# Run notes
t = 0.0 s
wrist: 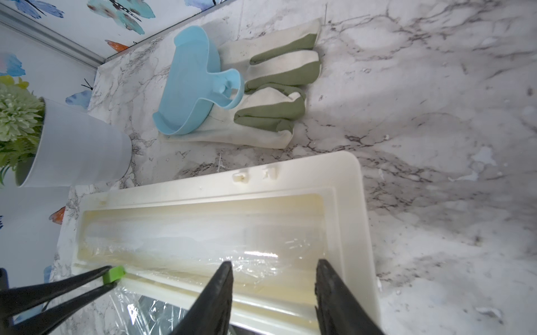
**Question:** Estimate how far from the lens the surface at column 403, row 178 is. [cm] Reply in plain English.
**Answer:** That's 14.6 centimetres.

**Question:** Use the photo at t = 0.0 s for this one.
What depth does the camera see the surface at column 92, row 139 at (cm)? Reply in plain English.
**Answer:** That's 29.6 centimetres.

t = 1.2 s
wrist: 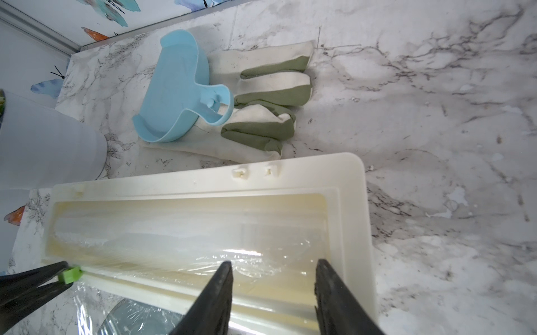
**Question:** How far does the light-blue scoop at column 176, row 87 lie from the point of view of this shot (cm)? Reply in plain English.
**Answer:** Approximately 26.5 centimetres.

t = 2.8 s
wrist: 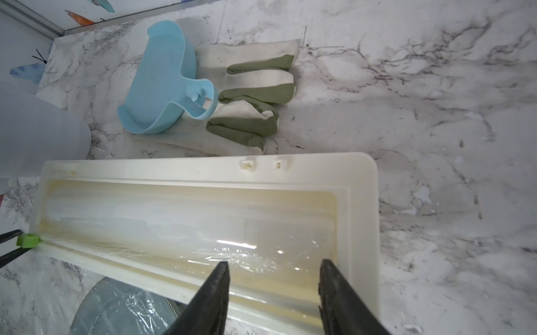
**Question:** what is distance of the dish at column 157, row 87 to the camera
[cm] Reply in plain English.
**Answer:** Maybe 26.6 centimetres.

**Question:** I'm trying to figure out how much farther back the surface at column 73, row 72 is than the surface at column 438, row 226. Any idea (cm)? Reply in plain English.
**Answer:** 24.9 centimetres more distance.

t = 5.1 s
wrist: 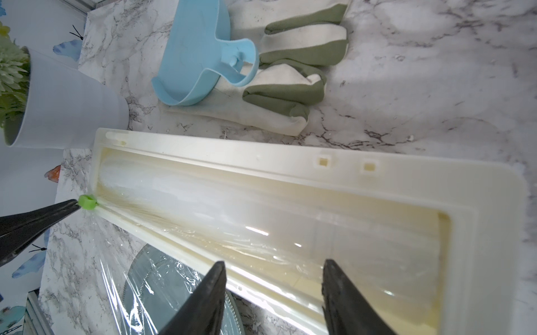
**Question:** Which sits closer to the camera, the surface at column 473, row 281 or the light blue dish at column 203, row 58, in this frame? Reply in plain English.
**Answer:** The surface at column 473, row 281, by the look of it.

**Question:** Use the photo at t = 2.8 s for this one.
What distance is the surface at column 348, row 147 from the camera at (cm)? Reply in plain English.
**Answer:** 17.1 centimetres from the camera.

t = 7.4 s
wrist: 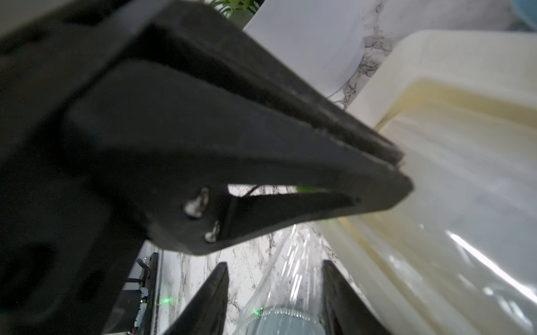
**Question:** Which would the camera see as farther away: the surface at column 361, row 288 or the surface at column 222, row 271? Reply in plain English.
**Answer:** The surface at column 361, row 288 is more distant.

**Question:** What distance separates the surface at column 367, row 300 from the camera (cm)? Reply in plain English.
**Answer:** Estimated at 12.7 centimetres.

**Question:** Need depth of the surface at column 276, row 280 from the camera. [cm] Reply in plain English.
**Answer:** 18.3 centimetres.

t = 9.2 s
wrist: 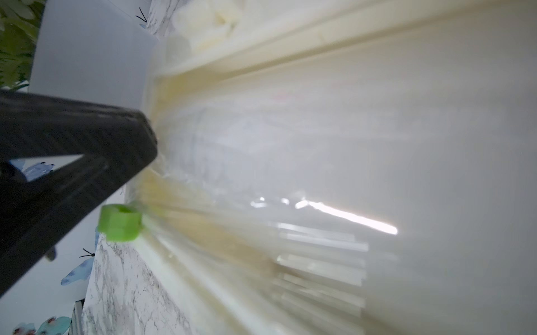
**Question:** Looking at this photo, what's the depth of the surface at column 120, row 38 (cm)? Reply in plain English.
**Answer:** It's about 15.2 centimetres away.

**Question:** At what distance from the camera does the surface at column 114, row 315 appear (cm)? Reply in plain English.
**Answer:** That's 29.5 centimetres.

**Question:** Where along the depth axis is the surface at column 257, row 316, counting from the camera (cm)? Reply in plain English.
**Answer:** 6.2 centimetres or so.

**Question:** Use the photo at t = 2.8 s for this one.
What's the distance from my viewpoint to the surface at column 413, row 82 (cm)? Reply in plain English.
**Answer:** It's roughly 16.1 centimetres from the lens.

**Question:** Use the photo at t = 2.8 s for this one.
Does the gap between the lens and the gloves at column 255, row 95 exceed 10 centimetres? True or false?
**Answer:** True.

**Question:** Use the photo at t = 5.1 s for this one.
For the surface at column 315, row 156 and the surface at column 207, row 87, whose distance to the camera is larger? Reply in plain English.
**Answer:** The surface at column 207, row 87 is further away.

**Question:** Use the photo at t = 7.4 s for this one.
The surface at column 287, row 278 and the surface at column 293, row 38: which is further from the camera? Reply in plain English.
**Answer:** The surface at column 287, row 278.

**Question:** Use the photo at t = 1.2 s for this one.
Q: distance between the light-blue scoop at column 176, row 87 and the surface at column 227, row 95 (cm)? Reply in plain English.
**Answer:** I'd say 12.8 centimetres.

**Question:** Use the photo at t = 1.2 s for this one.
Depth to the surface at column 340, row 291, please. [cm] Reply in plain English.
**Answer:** The surface at column 340, row 291 sits about 7.3 centimetres away.

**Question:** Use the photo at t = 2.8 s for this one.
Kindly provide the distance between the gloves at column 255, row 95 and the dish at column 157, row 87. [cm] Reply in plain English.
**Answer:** It comes to 16.0 centimetres.

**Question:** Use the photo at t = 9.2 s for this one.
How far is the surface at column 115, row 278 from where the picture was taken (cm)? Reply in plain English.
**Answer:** 31.4 centimetres from the camera.

